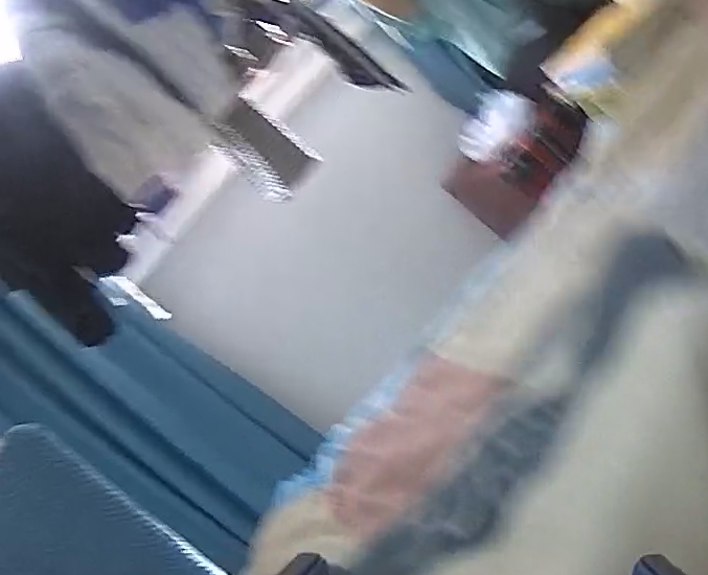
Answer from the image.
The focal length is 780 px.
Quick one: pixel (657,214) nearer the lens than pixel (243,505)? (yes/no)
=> Yes
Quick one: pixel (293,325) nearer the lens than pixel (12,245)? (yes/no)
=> No
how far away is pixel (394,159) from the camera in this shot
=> Around 234 cm
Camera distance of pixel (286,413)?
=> Around 227 cm
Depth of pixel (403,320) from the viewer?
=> Around 236 cm
